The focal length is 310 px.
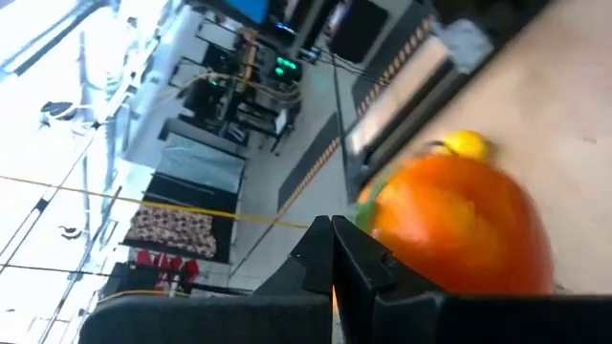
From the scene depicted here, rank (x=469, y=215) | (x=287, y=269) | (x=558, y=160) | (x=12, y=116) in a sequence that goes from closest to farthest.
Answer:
(x=287, y=269), (x=469, y=215), (x=558, y=160), (x=12, y=116)

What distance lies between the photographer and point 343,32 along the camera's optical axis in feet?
8.70

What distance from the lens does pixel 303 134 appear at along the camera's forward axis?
12.067ft

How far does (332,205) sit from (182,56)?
3.30 meters

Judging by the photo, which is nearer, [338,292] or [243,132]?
[338,292]

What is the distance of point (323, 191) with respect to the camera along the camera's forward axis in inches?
107.22

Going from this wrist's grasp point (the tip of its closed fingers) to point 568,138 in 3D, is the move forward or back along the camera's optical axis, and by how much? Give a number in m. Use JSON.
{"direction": "forward", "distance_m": 0.200}

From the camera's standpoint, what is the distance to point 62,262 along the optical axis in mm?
3608

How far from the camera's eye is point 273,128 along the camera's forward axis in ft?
14.39

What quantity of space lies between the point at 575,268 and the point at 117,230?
4.68 m

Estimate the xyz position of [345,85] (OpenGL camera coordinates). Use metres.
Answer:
(0.358, 0.862, -2.987)

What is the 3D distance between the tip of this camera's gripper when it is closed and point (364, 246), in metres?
0.03

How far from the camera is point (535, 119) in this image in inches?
13.64

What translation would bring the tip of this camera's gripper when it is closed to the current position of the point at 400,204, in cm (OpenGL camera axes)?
(2.2, 0.8, -0.1)

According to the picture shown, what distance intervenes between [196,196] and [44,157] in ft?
5.99

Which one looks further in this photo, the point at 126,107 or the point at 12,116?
the point at 126,107

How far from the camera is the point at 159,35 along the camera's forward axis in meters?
4.26

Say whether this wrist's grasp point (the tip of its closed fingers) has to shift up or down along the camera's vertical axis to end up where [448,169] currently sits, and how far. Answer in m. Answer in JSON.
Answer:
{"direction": "up", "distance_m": 0.021}

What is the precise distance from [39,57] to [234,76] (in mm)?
2219

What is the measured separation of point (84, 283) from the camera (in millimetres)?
3653

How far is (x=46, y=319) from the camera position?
3.36m

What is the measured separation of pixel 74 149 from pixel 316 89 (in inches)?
127.43

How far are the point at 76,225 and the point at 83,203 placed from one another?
0.944 ft

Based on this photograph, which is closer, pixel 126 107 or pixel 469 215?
pixel 469 215

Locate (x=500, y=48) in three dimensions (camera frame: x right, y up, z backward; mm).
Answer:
(261, 172, -417)

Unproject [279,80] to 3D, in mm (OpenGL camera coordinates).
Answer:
(-400, 1305, -4290)

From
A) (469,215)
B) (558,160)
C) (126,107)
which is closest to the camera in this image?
(469,215)
